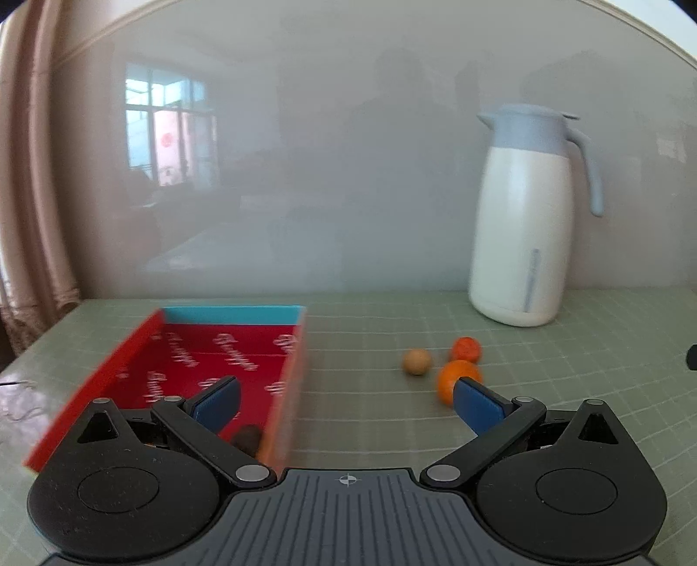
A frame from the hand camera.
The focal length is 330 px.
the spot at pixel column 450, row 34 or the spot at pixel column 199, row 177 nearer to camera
The spot at pixel column 450, row 34 is the nearer one.

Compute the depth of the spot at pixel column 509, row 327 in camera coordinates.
Approximately 14.3 in.

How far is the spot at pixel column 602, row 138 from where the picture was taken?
Roughly 14.0 in.

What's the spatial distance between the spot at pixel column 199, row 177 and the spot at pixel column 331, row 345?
I get 13.0 in.

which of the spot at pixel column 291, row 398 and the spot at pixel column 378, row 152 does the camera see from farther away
The spot at pixel column 378, row 152, by depth.

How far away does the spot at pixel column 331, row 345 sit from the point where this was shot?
Close to 13.9 in.

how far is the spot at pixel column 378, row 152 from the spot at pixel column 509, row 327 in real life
Looks like 11.3 in.

